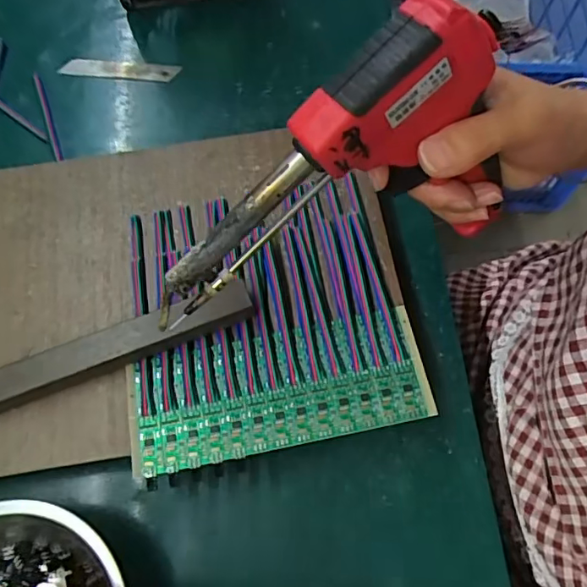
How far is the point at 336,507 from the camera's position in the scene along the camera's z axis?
29.8cm

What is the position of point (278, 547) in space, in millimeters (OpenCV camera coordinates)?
(-8, 142, 292)

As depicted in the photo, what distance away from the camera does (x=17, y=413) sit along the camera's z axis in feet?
0.944

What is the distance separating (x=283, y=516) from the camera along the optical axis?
29.7cm

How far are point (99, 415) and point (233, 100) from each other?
0.878 ft

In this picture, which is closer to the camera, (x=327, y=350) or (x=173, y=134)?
(x=327, y=350)

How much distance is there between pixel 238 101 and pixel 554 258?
0.311 meters

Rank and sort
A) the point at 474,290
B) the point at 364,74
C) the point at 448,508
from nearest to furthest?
1. the point at 364,74
2. the point at 448,508
3. the point at 474,290

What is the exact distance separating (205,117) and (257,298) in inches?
7.44

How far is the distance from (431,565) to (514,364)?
0.515 feet

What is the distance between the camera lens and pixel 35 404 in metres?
0.291

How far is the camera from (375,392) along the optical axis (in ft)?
0.949

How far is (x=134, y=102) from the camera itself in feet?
1.379

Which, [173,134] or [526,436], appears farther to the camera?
[173,134]

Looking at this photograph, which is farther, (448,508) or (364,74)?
(448,508)

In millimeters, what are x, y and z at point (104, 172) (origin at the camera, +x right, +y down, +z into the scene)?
(-127, -81, 351)

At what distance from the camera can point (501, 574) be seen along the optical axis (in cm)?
28.0

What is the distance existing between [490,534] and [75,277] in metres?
0.286

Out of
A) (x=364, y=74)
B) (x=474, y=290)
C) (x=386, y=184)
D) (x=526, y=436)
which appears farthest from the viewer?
(x=474, y=290)

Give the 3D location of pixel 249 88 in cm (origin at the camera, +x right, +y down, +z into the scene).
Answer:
(-3.5, -16.6, 42.4)

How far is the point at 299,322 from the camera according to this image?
12.08 inches

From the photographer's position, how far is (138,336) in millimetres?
289

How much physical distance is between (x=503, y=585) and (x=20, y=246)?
1.135 feet
